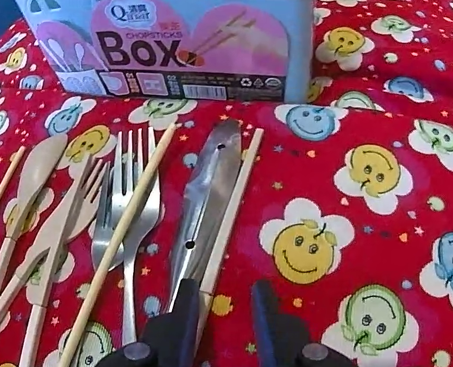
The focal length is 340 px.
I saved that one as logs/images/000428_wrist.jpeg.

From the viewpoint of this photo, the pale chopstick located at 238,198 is 149 mm away.
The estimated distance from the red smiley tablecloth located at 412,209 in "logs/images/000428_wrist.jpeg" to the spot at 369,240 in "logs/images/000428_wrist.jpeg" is 29 mm.
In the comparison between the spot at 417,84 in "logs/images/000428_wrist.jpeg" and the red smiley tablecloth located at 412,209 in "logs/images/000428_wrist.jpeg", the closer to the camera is the red smiley tablecloth located at 412,209 in "logs/images/000428_wrist.jpeg".
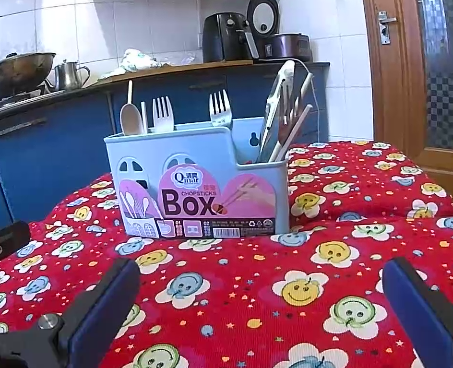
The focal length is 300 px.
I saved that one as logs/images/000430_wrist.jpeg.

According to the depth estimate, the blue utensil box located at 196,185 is 276 mm from the camera.
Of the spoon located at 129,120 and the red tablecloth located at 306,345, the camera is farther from the spoon.
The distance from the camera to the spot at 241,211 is 278 mm.
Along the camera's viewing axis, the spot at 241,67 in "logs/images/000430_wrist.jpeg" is 1101 mm out.
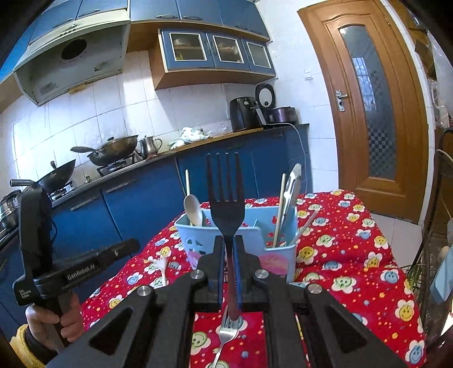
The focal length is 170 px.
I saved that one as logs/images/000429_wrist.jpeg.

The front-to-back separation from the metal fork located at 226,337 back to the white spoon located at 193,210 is 138 mm.
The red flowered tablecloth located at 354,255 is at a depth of 235 mm.
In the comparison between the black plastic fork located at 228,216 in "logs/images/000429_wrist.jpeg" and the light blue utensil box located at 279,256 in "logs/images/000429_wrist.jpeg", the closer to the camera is the black plastic fork.
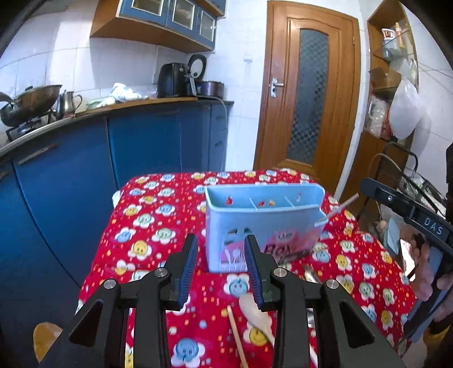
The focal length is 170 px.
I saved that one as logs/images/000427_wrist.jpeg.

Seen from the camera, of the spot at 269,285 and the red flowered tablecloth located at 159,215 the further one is the red flowered tablecloth located at 159,215.
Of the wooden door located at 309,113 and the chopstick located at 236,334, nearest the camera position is the chopstick.
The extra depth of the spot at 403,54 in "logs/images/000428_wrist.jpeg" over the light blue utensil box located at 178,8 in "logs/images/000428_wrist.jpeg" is 47 mm.
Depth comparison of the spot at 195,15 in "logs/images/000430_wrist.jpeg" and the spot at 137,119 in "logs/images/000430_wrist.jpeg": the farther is the spot at 195,15 in "logs/images/000430_wrist.jpeg".
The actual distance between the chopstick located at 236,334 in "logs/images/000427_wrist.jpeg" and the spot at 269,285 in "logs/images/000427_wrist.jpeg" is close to 141 mm.
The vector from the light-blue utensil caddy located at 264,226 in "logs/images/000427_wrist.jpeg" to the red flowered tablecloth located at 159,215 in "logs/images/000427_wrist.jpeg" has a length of 216 mm.
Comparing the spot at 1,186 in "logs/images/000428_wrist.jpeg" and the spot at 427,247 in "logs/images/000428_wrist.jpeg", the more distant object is the spot at 1,186 in "logs/images/000428_wrist.jpeg".
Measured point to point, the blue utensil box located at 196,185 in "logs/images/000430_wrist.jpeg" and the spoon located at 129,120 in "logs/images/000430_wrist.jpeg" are 127 mm apart.
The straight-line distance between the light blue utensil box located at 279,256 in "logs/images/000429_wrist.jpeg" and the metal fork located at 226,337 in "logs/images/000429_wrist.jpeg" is 133 mm.
